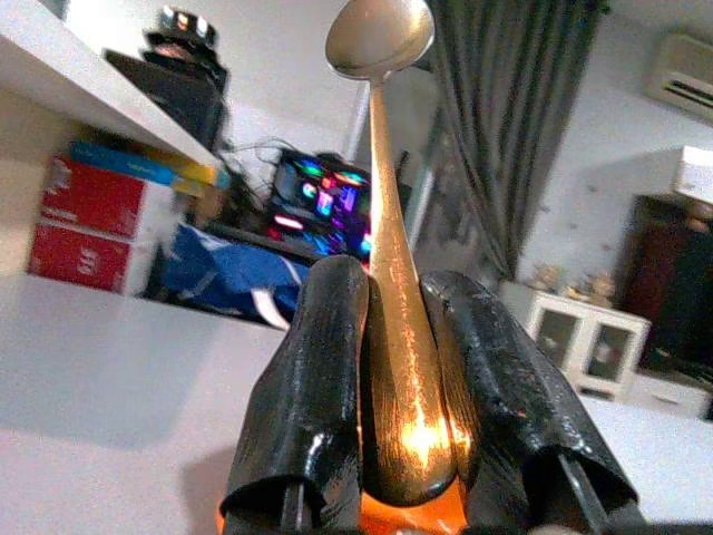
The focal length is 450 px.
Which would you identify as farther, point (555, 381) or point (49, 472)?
point (49, 472)

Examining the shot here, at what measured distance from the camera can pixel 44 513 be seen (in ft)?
0.90

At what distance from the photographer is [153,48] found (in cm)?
103.6

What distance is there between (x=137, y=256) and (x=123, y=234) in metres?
0.05

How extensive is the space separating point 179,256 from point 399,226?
0.85 meters

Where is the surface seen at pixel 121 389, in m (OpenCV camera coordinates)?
(-0.232, 0.125, 0.445)

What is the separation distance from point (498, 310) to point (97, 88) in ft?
1.58

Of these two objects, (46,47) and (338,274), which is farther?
(46,47)

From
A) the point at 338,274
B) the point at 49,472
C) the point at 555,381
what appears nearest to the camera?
the point at 555,381

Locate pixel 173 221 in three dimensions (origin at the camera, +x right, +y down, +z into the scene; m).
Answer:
(-0.401, -0.091, 0.987)

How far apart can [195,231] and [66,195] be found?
223 millimetres

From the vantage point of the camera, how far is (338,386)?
6.1 cm

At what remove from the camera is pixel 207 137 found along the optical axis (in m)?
1.03

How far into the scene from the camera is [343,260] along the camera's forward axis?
0.09 meters

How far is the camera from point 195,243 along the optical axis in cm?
88.4

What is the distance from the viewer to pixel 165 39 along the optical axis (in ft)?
3.42

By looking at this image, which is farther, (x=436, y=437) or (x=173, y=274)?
(x=173, y=274)

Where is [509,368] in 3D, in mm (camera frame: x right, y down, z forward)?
(21, 15, 62)

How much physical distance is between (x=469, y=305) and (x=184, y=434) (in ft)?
1.28

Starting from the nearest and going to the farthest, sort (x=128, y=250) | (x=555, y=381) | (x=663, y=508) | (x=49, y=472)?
(x=555, y=381) < (x=49, y=472) < (x=663, y=508) < (x=128, y=250)

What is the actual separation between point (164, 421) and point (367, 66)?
1.241 ft

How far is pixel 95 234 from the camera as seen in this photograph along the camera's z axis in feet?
2.51

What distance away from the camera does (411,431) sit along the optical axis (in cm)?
7.4
